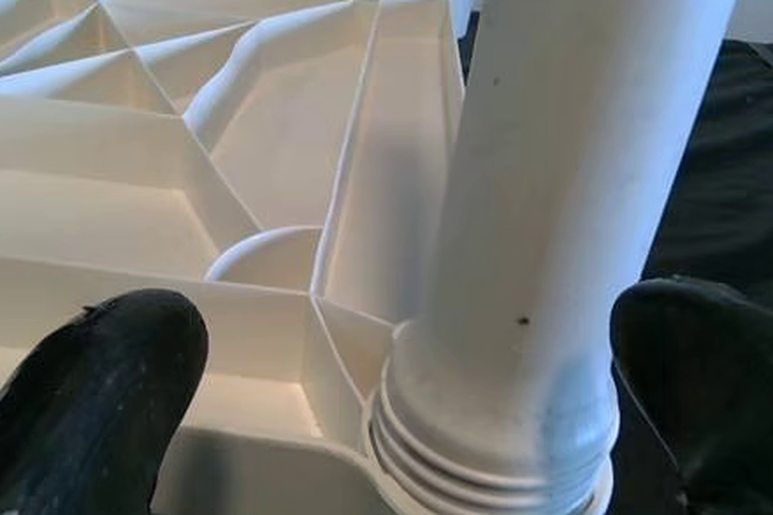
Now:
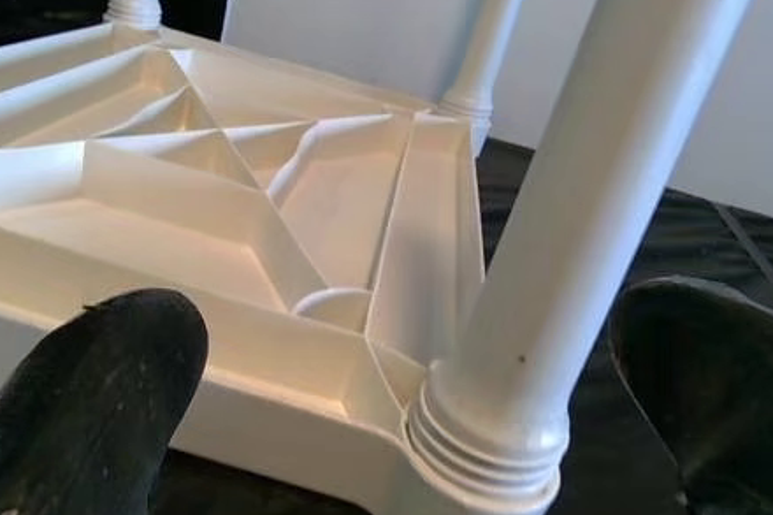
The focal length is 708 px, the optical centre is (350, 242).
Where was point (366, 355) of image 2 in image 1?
[313, 321]
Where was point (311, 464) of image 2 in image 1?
[249, 498]
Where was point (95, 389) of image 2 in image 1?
on the gripper
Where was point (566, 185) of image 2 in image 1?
[556, 4]
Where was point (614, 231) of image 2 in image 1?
[657, 76]
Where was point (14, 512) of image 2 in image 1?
on the gripper
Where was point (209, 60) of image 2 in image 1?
out of view
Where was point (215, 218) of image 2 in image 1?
[129, 162]
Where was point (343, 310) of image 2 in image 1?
[285, 260]
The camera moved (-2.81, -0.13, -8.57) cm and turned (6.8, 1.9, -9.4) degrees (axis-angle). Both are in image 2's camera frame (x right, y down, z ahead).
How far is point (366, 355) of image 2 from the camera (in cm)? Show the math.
Match in image 1: (313, 321)
Lens distortion: small
Corrected for the turn = (313, 321) rotated by (-6.8, -1.9, 9.4) degrees = (269, 398)
Disparity in x = 269 - 366 = -97 px
Pixels from centre = 269 - 350 = -81 px
Depth = (focal length * move right - pixels from centre * move ahead) / disparity = (708 * (-2.81) - (-81) * (-8.57)) / (-97) = (-1989.48 - 694.17) / (-97) = -2683.65 / (-97) = 27.7 cm
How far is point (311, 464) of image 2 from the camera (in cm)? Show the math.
Match in image 1: (249, 498)
Lens distortion: small
Corrected for the turn = (249, 498) rotated by (-6.8, -1.9, 9.4) degrees = (169, 576)
Disparity in x = 169 - 311 = -142 px
Pixels from centre = 169 - 350 = -181 px
Depth = (focal length * move right - pixels from centre * move ahead) / disparity = (708 * (-2.81) - (-181) * (-8.57)) / (-142) = (-1989.48 - 1551.17) / (-142) = -3540.65 / (-142) = 24.9 cm
